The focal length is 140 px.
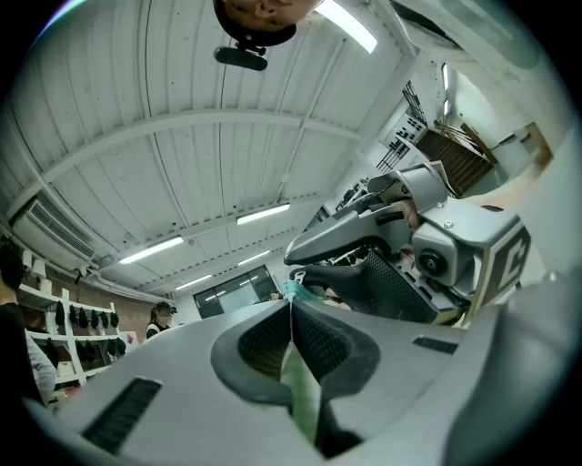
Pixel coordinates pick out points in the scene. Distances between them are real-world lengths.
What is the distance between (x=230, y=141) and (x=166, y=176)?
961 millimetres

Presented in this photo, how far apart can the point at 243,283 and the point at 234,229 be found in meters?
2.413

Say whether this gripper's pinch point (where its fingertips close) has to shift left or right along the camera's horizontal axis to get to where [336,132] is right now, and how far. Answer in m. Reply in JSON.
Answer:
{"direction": "right", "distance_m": 0.808}

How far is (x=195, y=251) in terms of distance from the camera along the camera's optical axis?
10.370 feet

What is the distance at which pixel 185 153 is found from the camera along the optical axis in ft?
4.280

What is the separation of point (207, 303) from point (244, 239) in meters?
2.741

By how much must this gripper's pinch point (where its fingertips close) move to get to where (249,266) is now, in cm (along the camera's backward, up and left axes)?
(-495.8, -118.9, 154.0)

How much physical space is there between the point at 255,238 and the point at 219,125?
3.508 metres

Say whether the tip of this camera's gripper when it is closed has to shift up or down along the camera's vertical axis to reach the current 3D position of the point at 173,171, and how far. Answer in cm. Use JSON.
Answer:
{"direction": "up", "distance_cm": 86.2}

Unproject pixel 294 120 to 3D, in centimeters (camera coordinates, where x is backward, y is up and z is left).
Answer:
(-149.1, 146.9, -5.7)

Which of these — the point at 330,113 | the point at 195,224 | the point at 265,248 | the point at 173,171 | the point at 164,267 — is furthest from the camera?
the point at 265,248

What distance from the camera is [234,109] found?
113.5cm

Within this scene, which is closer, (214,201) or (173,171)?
(173,171)

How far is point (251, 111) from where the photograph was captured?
1.211 m

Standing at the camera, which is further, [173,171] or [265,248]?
[265,248]

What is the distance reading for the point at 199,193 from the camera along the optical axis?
6.330 ft

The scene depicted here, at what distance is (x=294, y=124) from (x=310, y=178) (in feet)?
5.834

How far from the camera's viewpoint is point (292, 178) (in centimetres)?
290.3

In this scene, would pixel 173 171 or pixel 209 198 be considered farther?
pixel 209 198

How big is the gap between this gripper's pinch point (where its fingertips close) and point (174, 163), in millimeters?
2099

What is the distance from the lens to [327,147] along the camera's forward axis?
2553mm

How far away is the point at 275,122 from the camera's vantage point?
140.2 cm

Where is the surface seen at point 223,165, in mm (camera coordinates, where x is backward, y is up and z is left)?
(-1771, 999, 967)

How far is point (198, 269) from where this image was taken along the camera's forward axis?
370.4 centimetres

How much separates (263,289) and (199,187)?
4129 mm

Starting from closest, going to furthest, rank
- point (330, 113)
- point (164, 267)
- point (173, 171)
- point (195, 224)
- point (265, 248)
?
point (173, 171)
point (330, 113)
point (195, 224)
point (164, 267)
point (265, 248)

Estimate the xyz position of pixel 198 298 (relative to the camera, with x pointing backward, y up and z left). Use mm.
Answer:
(-4159, -2315, 3268)
